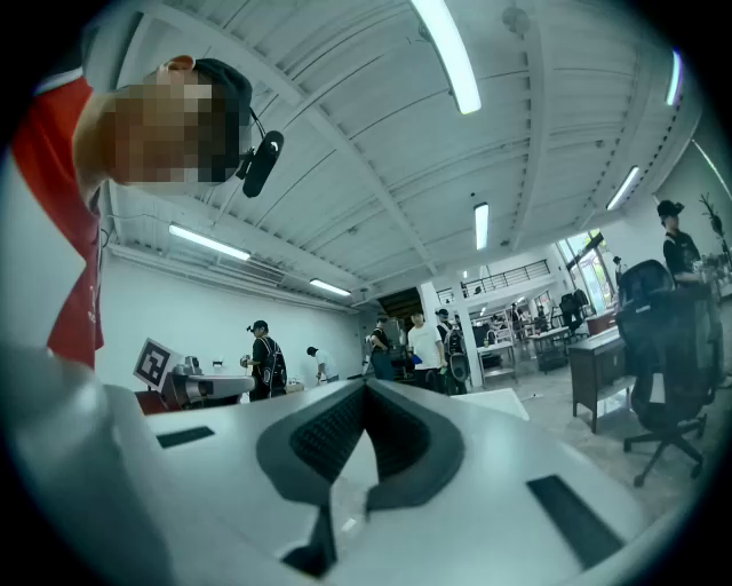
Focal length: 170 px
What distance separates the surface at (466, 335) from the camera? Approximately 355.8 centimeters
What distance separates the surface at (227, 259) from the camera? Approximately 241.5 centimeters
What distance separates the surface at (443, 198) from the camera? Approximately 212.2 centimeters
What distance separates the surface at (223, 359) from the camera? Approximately 259.6 centimeters
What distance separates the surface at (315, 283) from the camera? Approximately 334.3 centimeters
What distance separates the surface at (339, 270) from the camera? Approximately 362.3 centimeters
